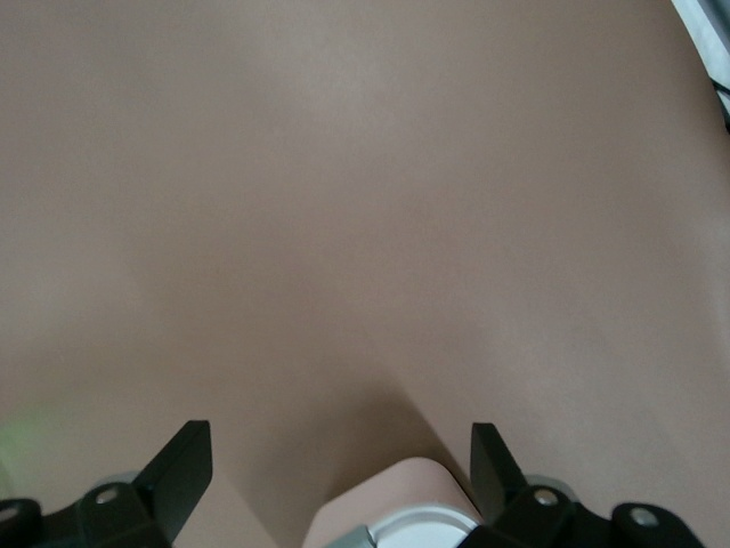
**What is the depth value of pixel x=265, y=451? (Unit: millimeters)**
549 millimeters

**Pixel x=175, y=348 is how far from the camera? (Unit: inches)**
21.2 inches

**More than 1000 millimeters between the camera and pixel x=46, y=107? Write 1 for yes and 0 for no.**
0

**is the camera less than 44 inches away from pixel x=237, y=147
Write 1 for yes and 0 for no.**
1

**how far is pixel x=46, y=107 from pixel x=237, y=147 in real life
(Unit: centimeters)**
23.3 centimeters

